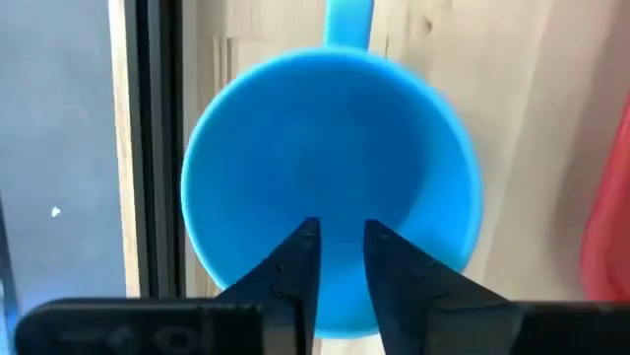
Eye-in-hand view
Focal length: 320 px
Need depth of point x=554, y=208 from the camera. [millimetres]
Roughly 169 millimeters.

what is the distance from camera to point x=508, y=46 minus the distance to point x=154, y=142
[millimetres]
Just about -29 millimeters.

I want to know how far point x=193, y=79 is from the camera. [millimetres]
It's 182 millimeters away.

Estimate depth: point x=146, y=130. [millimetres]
184 millimeters or so.

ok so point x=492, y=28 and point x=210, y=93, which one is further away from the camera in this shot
The farther one is point x=210, y=93.

